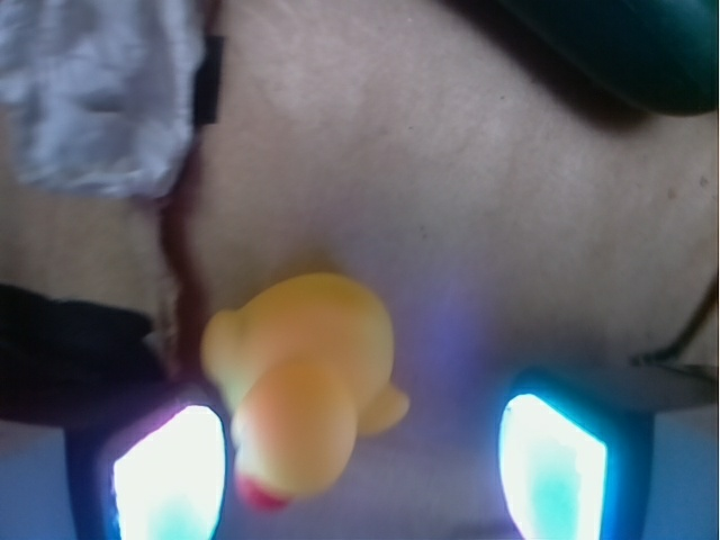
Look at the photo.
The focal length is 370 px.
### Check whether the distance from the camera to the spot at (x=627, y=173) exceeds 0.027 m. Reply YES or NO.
YES

